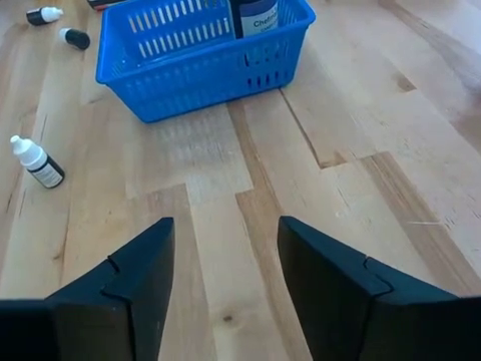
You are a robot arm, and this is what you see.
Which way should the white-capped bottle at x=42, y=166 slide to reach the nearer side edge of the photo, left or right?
Left.
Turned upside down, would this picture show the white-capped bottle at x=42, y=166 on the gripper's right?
Yes.
